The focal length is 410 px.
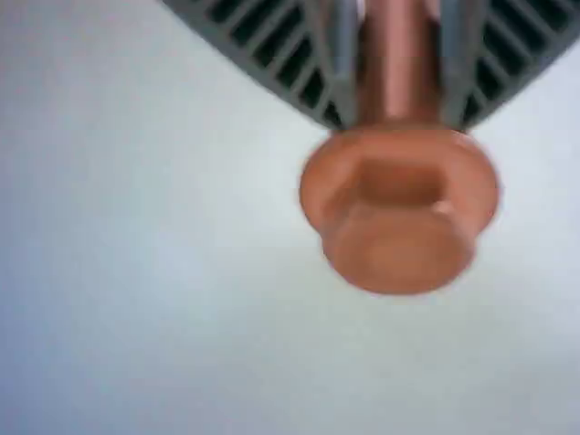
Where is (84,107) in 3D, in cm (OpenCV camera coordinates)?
(-7.0, -3.8, 14.2)

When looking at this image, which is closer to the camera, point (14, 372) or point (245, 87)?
point (245, 87)

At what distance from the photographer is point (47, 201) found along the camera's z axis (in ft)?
0.52

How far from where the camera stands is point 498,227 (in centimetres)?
16.3

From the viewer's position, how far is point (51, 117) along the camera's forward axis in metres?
0.14

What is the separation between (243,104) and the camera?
0.14 meters

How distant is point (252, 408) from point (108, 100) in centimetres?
15.5

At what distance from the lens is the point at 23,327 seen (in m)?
0.18

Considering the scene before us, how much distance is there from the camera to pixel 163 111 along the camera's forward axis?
5.62 inches

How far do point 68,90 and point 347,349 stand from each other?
15.3 centimetres

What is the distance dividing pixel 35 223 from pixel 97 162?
0.04 m

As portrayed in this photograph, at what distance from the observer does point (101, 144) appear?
0.485ft

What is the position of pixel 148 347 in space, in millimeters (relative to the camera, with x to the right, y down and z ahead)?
(-64, 59, 188)

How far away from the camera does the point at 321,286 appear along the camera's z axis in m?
0.17

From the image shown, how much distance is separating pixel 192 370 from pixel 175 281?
49 mm

